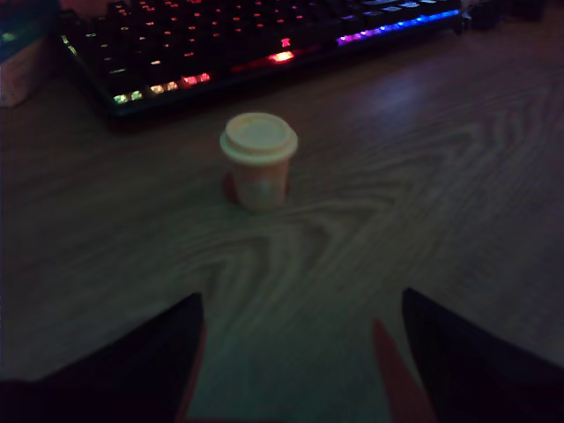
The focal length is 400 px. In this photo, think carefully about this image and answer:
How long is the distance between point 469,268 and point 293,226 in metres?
0.08

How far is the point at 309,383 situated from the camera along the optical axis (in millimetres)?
139

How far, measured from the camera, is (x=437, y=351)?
0.329ft

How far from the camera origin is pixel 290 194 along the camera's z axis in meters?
0.22

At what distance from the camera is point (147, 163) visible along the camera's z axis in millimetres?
236

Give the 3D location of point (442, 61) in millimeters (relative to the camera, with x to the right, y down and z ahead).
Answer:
(142, -138, 359)

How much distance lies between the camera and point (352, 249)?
0.19 metres

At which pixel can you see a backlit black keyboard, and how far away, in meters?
[221,45], 0.282 meters

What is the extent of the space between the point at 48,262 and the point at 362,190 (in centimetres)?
15.8

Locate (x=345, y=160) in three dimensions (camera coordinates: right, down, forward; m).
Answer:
(0.037, -0.033, 0.241)

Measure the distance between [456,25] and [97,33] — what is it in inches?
13.00

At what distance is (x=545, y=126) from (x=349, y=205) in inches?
6.60

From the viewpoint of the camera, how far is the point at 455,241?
0.630ft

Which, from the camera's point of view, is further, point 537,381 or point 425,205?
point 425,205

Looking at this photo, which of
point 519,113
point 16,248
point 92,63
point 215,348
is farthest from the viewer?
point 519,113

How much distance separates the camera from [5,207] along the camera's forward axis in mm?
206

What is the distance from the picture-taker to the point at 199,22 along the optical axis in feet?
0.98

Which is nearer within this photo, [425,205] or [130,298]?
[130,298]
